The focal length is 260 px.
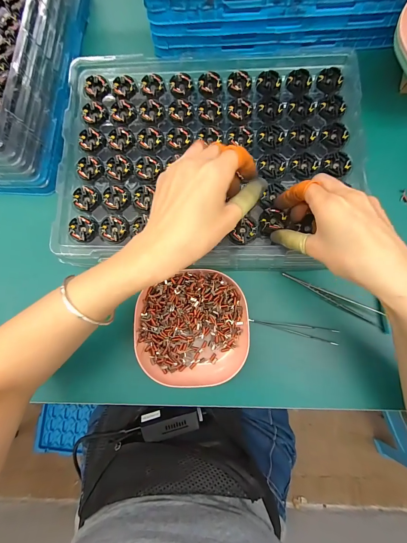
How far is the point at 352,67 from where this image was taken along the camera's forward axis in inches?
12.87

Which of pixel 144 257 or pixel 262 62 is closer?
pixel 144 257

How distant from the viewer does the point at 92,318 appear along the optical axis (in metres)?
0.22

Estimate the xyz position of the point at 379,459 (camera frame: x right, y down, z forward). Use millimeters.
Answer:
(617, 657, 908)

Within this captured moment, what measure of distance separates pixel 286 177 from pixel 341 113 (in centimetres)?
11.0

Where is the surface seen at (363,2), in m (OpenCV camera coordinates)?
(0.206, -0.346, 0.334)

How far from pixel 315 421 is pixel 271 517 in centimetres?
75.3

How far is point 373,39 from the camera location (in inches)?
15.02

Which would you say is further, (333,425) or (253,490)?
(333,425)

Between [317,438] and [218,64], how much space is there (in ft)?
3.82

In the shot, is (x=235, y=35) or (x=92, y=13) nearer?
(x=235, y=35)

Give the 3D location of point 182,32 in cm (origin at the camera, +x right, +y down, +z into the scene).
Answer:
(-3.0, -34.1, 37.0)

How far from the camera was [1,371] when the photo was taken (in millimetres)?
226

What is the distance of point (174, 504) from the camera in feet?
0.97

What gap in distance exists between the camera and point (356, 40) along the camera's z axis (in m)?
0.38

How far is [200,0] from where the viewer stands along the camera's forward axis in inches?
13.22

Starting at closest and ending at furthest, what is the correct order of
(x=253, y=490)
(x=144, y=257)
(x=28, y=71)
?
(x=144, y=257) → (x=253, y=490) → (x=28, y=71)

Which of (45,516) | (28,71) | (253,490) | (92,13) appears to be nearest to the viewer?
(253,490)

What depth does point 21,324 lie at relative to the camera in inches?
9.40

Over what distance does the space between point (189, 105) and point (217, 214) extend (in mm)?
214

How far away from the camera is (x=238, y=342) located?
319 millimetres

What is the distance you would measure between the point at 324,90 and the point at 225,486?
1.617 ft

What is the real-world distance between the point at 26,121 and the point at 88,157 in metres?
0.08
